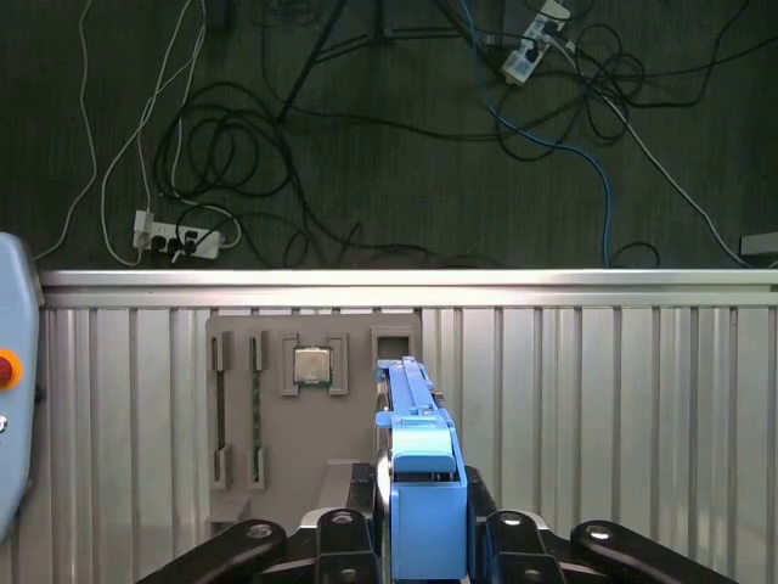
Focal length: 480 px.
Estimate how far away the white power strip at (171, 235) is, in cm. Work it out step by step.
Real size: about 22.6 cm
Edge pixels: (134, 229), (220, 244)
Size in pixels = sqrt((220 - 134)^2 + (244 - 229)^2) = 87 px
Depth = focal length * real size / size in pixels = 480 * 22.6 / 87 = 124.7 cm
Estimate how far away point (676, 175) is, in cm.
132.3
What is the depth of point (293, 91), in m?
1.295
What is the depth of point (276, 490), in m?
0.470
